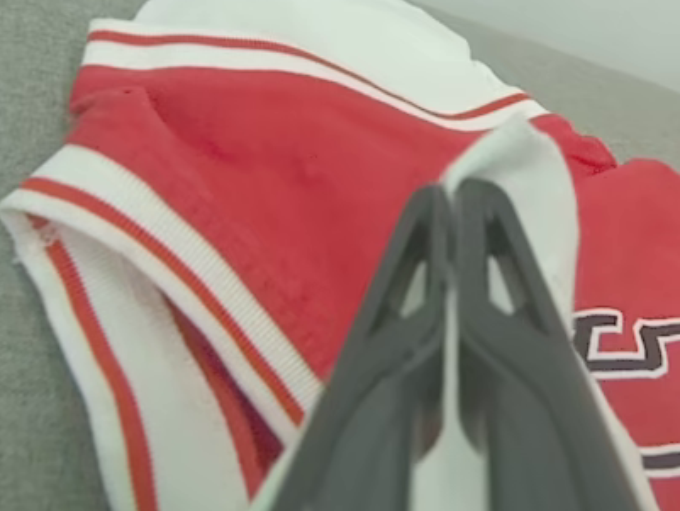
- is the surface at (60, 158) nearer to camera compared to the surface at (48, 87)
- Yes.
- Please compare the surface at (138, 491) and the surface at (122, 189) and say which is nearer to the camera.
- The surface at (138, 491).
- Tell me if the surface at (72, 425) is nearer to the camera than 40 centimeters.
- Yes.
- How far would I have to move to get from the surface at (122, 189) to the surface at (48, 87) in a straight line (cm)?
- 5.1 centimeters.
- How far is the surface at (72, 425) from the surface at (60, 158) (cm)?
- 6.2 centimeters.
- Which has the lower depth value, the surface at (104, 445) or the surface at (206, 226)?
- The surface at (104, 445).
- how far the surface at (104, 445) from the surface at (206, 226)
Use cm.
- 5.5 centimeters.
